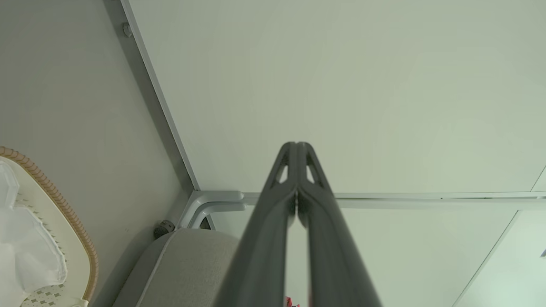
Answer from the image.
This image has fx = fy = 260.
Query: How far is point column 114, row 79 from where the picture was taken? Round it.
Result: ~66 cm.
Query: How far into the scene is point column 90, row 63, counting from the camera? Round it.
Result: ~59 cm.
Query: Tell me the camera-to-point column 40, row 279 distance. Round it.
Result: ~42 cm.
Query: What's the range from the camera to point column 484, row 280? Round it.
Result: ~108 cm.
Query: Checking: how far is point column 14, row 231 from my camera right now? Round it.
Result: ~39 cm.
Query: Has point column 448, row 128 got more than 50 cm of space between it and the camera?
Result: Yes.
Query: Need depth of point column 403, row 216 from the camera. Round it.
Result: ~90 cm.
